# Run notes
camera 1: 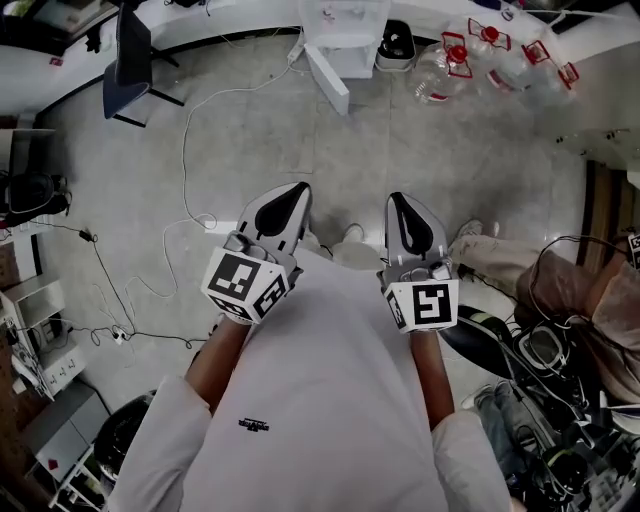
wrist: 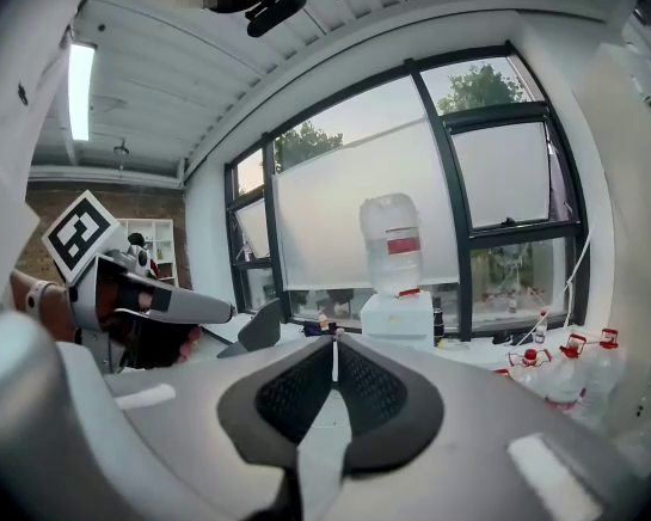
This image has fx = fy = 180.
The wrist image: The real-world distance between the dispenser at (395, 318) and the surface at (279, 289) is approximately 1.42 m.
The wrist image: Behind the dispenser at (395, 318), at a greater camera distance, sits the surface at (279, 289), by 1.20 m.
